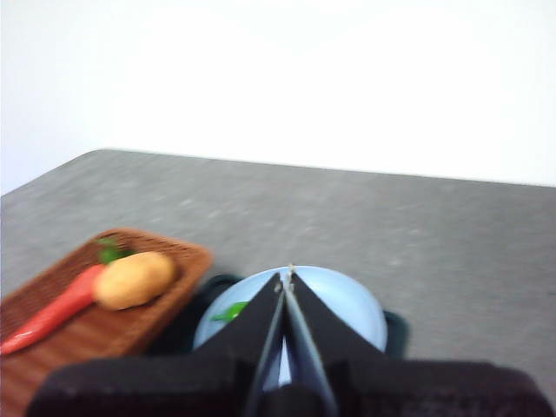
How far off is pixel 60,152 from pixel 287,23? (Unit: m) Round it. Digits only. 0.76
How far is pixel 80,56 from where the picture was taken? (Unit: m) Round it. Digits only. 0.93
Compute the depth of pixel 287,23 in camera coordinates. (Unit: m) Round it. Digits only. 0.71
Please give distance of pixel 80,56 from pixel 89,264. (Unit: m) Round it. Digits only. 0.62
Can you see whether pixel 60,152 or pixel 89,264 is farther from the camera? pixel 60,152
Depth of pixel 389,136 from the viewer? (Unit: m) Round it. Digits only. 0.75
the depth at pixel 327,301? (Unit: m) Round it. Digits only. 0.48
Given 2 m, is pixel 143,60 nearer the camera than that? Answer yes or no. yes
